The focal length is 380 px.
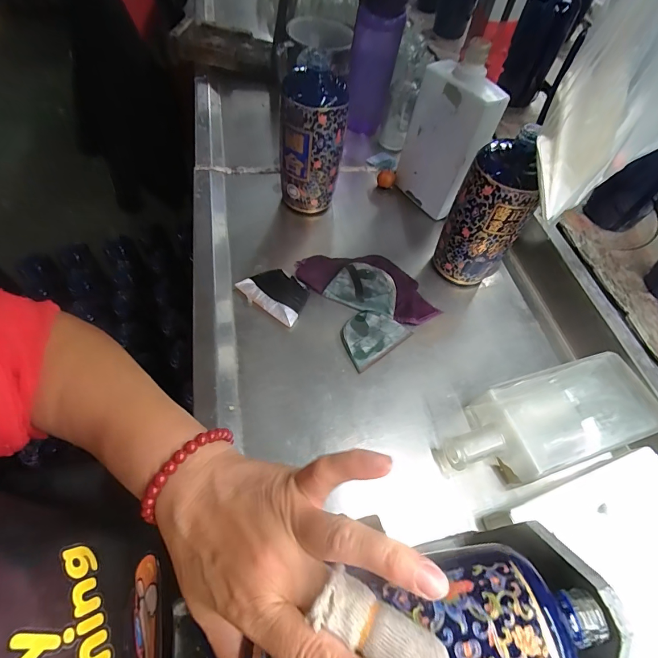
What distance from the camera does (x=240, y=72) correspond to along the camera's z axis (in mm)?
754

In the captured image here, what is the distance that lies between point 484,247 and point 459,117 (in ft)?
0.552

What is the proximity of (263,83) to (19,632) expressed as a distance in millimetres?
834

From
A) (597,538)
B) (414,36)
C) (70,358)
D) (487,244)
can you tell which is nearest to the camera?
(70,358)

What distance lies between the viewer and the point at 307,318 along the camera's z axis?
44.7 centimetres

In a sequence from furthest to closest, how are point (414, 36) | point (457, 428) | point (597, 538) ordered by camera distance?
point (414, 36) → point (457, 428) → point (597, 538)

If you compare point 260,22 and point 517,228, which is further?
point 260,22

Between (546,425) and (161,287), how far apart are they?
0.902m

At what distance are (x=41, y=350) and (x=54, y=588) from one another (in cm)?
15.1

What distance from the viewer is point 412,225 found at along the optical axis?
58.9 centimetres

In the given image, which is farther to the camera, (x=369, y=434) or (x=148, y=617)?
(x=369, y=434)

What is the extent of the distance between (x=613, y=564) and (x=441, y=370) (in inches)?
8.44

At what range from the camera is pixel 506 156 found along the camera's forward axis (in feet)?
1.279

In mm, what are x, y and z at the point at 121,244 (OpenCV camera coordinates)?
(-581, -237, 1052)

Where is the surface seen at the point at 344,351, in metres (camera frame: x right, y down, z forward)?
(0.017, 0.025, 0.420)

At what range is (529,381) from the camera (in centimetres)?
38.1

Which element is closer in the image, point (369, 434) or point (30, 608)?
point (30, 608)

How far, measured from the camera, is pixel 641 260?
52.9 cm

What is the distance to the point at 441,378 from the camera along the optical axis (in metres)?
0.423

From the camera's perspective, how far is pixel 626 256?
20.79 inches

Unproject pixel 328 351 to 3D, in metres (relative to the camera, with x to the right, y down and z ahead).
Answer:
(0.000, 0.025, 0.421)

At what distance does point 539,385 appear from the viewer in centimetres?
37.8

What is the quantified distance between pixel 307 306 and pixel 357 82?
0.414 meters
